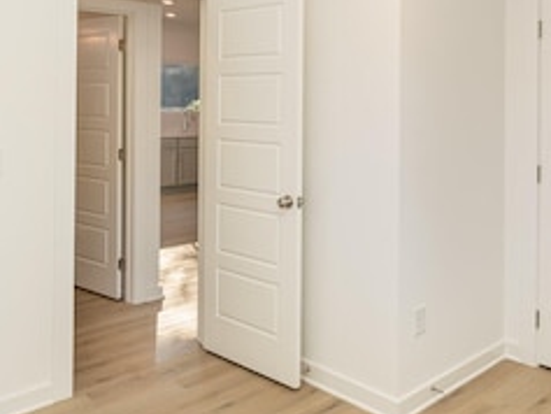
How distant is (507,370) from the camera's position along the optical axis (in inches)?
134

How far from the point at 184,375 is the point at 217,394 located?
0.96 ft

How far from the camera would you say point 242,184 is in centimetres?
350

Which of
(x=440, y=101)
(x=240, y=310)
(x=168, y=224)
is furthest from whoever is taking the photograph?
(x=168, y=224)

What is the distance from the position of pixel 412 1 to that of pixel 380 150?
0.70m

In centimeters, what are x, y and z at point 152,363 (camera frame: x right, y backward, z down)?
(-62, -373, 80)

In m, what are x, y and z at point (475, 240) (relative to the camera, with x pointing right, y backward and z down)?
(1.06, -3.29, 0.17)

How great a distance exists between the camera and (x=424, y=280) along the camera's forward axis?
3.04 m

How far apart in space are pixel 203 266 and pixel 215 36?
132cm

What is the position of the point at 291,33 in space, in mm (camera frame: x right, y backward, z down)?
(91, -3084, -863)

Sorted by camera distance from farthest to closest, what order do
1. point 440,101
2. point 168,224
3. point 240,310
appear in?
1. point 168,224
2. point 240,310
3. point 440,101

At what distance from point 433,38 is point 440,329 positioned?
55.5 inches

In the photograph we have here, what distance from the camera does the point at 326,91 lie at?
124 inches

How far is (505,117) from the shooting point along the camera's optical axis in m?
3.34

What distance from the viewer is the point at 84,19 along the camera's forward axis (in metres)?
4.70

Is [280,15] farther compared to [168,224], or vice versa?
[168,224]

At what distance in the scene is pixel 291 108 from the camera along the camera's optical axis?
3135 millimetres

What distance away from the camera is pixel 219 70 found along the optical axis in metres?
3.54

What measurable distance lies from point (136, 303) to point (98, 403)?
4.90 feet

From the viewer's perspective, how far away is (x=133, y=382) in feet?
11.5

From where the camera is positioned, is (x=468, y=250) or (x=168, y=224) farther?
(x=168, y=224)

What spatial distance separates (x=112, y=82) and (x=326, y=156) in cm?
207

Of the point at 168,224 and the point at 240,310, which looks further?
the point at 168,224
